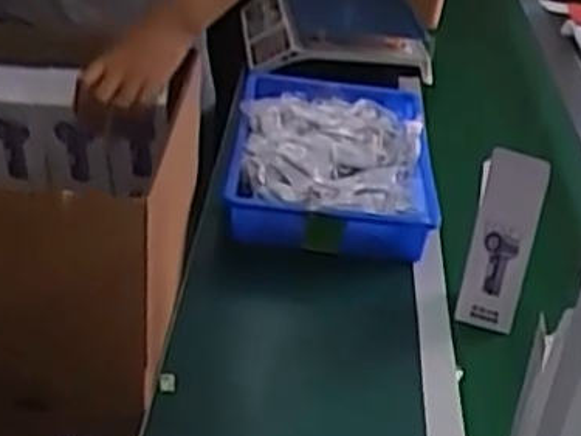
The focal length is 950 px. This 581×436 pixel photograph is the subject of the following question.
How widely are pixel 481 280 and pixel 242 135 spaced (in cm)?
43.5

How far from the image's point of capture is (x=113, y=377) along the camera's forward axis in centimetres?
97.1

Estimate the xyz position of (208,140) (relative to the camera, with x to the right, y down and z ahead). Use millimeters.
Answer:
(-119, -113, 1421)

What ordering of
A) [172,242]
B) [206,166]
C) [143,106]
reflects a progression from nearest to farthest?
[143,106]
[172,242]
[206,166]

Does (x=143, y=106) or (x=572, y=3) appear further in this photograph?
(x=143, y=106)

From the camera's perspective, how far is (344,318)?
118.2 cm

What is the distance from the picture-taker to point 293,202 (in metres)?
1.303

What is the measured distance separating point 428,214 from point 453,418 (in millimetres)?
339

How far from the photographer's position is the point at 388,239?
1265mm

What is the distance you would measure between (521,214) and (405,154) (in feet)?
1.080

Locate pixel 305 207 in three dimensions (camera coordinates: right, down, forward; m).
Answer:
(0.021, -0.014, 1.278)

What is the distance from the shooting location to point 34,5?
4.027 ft

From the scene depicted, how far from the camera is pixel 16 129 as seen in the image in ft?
3.711

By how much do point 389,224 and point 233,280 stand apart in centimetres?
22.0

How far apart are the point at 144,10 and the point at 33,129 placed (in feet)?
0.694

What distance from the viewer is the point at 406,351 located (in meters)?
1.116

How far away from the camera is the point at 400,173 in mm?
1372

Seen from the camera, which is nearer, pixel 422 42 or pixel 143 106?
pixel 143 106

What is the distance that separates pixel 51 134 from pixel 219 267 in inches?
10.91

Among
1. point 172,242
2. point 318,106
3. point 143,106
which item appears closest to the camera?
point 143,106

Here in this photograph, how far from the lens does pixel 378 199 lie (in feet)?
4.326

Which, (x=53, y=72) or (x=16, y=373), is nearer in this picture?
(x=16, y=373)

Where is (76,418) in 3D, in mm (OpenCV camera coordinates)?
(-218, 204, 989)
